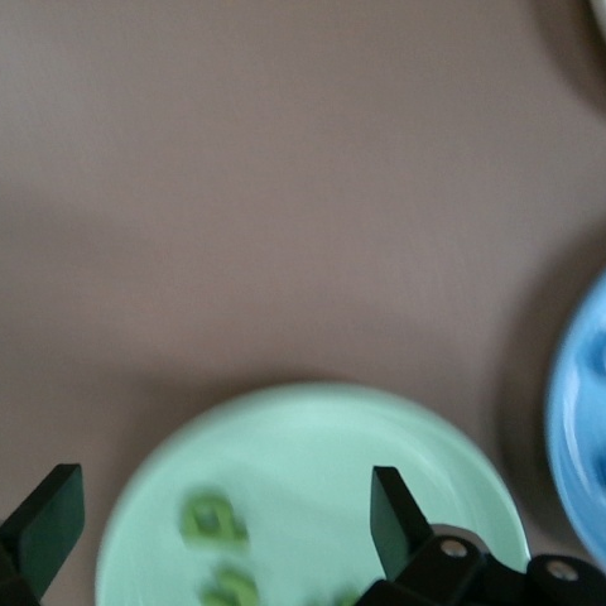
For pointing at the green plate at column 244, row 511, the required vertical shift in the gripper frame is down.
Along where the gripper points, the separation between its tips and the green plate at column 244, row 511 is 70 millimeters.
